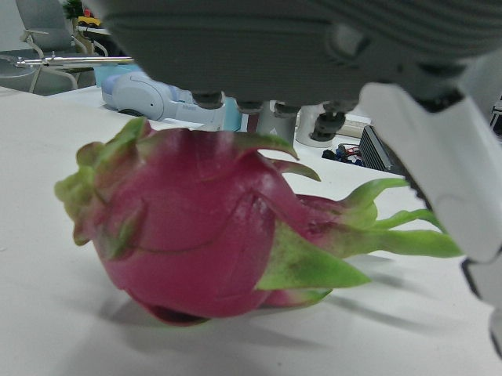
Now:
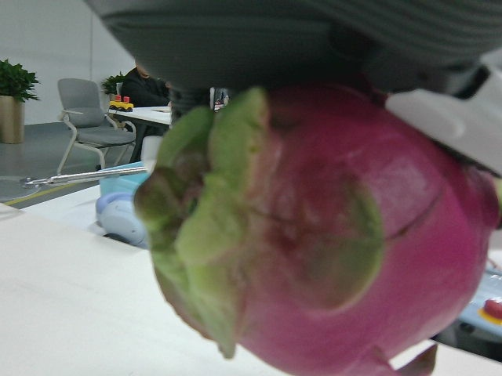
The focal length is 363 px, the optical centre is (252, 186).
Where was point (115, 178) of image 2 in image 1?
[113, 66]
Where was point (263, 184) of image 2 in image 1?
moved
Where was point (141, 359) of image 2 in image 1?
hidden
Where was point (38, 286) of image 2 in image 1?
[62, 146]
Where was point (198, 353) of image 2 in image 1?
hidden
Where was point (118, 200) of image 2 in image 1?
[132, 71]
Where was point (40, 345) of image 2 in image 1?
hidden
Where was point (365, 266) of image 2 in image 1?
moved
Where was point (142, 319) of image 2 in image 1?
hidden
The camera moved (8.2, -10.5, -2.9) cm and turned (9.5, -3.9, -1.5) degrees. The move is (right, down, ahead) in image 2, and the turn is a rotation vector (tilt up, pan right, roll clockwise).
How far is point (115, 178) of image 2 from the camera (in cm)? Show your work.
Match in image 1: (113, 66)
Lens distortion: small
Without the rotation = (113, 66) rotated by (-9.5, 3.9, 1.5) degrees = (148, 129)
Shift in y = 129 - 178 = -49 px
Pixels from centre = 129 - 186 = -57 px
Depth = (focal length × move down - pixels from centre × move ahead) / shift = (363 × (-10.5) - (-57) × (-2.9)) / (-49) = (-3811.5 - 165.3) / (-49) = -3976.8 / (-49) = 81.2 cm
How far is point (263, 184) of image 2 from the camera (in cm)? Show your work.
Match in image 1: it moved, so can't triangulate
Depth by eye ≈ 7.4 cm
